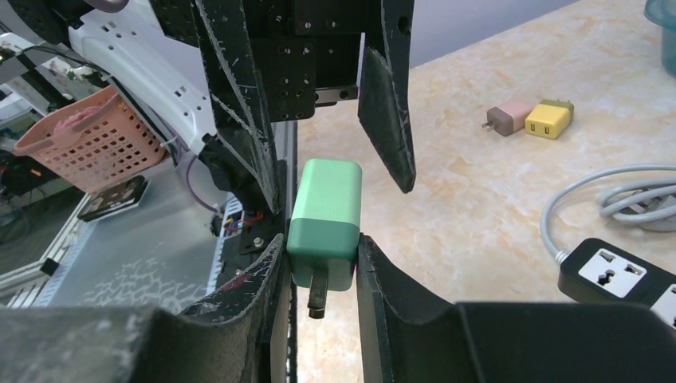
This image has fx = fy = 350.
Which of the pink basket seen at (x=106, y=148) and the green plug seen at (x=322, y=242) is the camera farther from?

pink basket

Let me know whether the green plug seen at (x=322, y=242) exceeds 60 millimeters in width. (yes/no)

No.

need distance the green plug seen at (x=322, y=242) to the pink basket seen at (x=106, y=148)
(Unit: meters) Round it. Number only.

0.85

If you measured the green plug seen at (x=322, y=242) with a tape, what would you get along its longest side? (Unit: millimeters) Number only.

63

